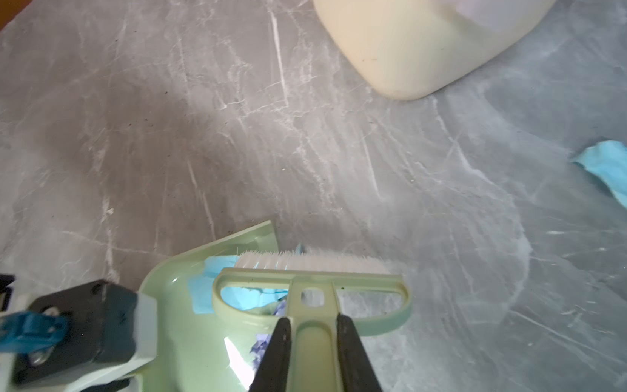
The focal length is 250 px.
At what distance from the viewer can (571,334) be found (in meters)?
0.171

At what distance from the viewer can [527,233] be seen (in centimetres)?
19.1

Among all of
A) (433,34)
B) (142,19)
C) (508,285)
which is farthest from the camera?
(142,19)

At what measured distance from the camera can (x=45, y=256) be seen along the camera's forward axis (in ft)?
0.851

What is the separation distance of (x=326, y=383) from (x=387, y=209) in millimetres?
162

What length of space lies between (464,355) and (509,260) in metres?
0.071

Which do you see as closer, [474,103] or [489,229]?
[489,229]

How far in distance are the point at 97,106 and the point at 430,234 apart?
393 millimetres

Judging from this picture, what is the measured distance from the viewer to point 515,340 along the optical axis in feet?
0.577

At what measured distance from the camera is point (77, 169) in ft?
0.930

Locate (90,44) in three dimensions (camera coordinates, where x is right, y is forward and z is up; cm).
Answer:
(-30.8, 34.2, 19.6)

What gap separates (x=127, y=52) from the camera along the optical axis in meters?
0.324

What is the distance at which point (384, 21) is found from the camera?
16.0 centimetres

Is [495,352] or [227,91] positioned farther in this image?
[227,91]

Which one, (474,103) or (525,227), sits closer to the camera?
(525,227)

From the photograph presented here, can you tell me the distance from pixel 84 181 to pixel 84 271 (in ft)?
0.306

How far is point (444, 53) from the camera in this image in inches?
6.91

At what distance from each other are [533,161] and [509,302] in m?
0.106

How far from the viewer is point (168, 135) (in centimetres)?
27.5

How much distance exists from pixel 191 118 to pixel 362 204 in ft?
0.669

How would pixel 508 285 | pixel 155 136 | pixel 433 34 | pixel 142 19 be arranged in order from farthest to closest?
1. pixel 142 19
2. pixel 155 136
3. pixel 508 285
4. pixel 433 34

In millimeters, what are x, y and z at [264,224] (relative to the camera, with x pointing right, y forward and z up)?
(-43, 226, -23)

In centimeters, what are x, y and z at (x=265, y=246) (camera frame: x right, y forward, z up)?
(-4.2, 22.2, -4.0)
